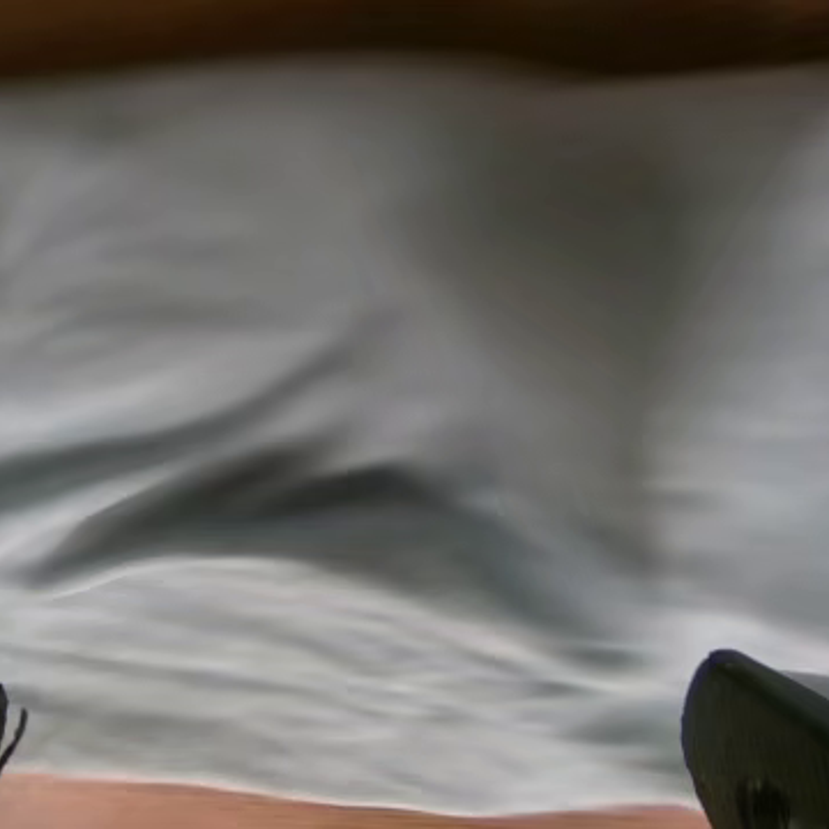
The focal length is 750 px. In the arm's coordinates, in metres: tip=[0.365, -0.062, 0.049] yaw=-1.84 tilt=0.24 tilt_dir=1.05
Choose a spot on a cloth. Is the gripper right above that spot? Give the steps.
Cloth: pixel (344, 394)
Spot straight below the gripper: (412, 481)
Gap right in the picture ≈ -0.014 m
Gap up in the picture ≈ 0.018 m
Picture right, in the arm's axes = (cos(yaw), sin(yaw)) = (cos(-1.84), sin(-1.84)) = (-0.266, -0.964)
Picture up, in the arm's axes = (-sin(yaw), cos(yaw)) = (0.964, -0.266)
Move = gap right · picture right + gap up · picture up = -0.014 · (-0.266, -0.964) + 0.018 · (0.964, -0.266) = (0.021, 0.009) m
Goal = tip + move = (0.365, -0.062) + (0.021, 0.009) = (0.386, -0.053) m
Length of the move = √(0.021² + 0.009²) = 0.023 m
Lined up (within 0.02 m)? 0.023 ≥ 0.02, so no
